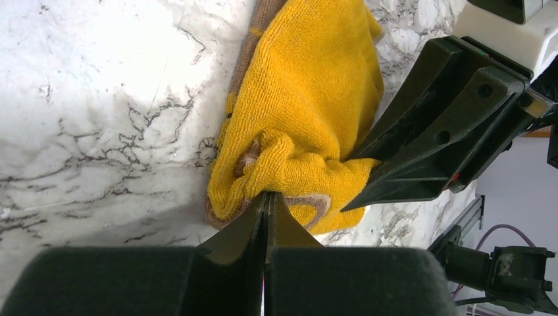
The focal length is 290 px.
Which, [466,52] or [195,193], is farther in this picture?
[466,52]

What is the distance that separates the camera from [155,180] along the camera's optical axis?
13.1 centimetres

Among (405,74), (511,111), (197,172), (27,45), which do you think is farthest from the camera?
(405,74)

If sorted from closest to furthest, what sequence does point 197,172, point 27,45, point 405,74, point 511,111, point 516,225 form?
point 27,45 < point 197,172 < point 511,111 < point 405,74 < point 516,225

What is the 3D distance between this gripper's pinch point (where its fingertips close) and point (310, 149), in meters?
0.041

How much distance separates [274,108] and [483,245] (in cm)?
82.0

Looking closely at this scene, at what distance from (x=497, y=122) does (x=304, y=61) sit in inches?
4.85

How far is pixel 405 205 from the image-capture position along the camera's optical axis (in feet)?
1.173

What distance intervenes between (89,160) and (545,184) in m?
0.830

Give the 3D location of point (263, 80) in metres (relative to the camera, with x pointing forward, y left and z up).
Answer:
(0.146, 0.009, 0.041)

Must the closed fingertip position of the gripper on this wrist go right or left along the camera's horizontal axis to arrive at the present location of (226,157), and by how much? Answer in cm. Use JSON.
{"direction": "left", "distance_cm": 2.0}

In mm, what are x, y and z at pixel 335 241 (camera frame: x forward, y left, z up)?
(247, -46, -70)

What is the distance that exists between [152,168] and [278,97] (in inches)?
2.80

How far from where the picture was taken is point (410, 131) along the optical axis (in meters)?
0.206

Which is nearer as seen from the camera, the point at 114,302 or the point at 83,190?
the point at 114,302

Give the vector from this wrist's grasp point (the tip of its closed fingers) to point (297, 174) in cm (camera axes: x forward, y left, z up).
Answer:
(-0.5, -1.5, 1.2)

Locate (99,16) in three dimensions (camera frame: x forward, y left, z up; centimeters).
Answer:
(10.9, 7.0, 5.6)

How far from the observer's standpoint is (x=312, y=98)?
0.178 metres

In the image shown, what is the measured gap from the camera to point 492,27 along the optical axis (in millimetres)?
168

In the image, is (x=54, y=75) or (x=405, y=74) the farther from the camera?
(x=405, y=74)

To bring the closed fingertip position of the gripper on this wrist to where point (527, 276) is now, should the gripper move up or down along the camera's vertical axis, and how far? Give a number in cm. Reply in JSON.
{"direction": "down", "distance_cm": 14.1}

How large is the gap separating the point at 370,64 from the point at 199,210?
171 mm

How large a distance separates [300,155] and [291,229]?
0.071 m

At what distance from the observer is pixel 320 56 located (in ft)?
0.589

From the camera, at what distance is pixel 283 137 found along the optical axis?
145mm

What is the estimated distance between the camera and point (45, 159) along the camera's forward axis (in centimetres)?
10.1

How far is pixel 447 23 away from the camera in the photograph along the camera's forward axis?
40.6 centimetres
